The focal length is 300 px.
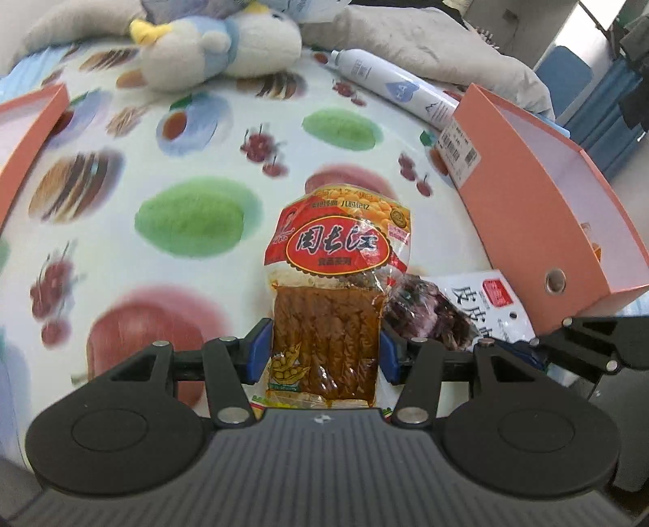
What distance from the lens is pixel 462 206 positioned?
1.139ft

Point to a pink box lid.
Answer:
[29,134]

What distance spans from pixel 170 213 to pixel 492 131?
0.345m

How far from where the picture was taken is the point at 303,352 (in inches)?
5.30

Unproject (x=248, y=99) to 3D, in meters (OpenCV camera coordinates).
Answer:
(-0.097, -0.198, 0.342)

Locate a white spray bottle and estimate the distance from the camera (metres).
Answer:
[393,87], 0.408 metres

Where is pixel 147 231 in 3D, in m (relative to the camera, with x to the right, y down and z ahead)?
(-0.140, -0.019, 0.211)

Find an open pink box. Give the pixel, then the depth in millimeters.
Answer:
[539,194], 234 millimeters

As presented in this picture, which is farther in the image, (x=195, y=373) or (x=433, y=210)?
(x=433, y=210)

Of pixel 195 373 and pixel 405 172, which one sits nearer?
pixel 195 373

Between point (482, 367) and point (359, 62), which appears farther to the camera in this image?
point (359, 62)

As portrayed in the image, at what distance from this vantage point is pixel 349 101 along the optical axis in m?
0.403

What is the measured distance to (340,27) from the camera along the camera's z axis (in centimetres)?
44.4

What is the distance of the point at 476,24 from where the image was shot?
4.767 feet

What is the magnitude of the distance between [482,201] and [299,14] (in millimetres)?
381

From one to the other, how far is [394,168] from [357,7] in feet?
1.660

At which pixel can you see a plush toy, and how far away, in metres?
[219,48], 0.274 metres

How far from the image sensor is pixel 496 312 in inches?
8.71

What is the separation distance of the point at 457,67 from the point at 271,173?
0.528 m

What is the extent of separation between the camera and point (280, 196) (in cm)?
27.0

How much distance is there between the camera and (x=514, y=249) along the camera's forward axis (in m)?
0.268
